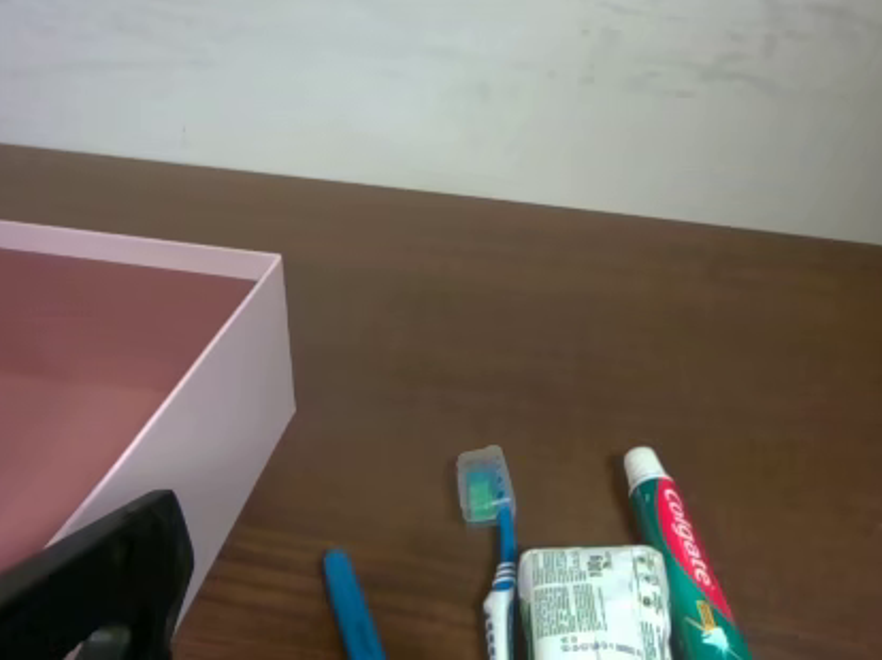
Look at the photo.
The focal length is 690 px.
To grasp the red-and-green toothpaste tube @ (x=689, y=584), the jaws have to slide right.
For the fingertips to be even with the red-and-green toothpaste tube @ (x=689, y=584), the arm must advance 121 mm.
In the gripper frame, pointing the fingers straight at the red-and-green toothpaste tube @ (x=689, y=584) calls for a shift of 65 mm to the right and 148 mm down.
